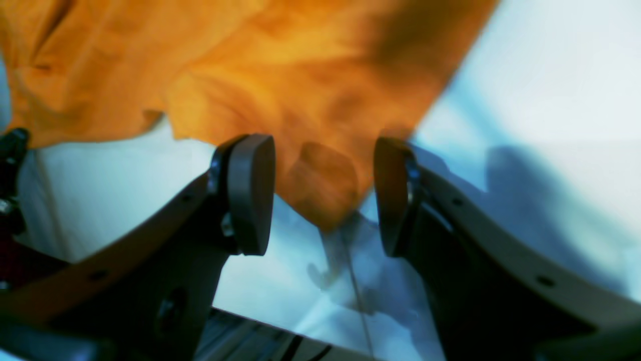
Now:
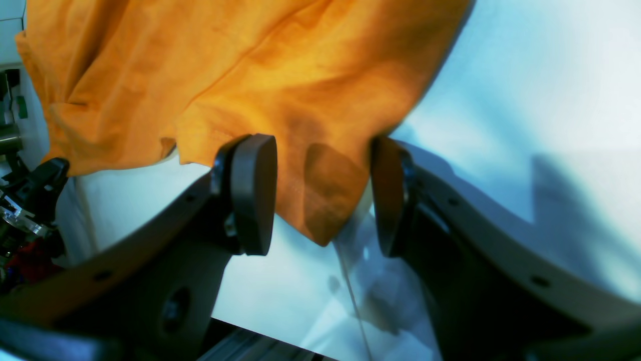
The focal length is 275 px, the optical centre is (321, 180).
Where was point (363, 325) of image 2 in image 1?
[364, 317]
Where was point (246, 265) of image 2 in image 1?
hidden
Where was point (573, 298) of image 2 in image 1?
on the gripper
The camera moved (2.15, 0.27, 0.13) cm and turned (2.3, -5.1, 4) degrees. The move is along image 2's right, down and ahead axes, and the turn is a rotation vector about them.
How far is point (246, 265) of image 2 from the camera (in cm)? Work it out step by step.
Same point in image 1: hidden, so can't triangulate
Estimated depth ≈ 19.2 cm
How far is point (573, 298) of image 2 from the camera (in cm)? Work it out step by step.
Same point in image 1: it moves with the camera, so can't triangulate
Estimated depth ≈ 4.7 cm
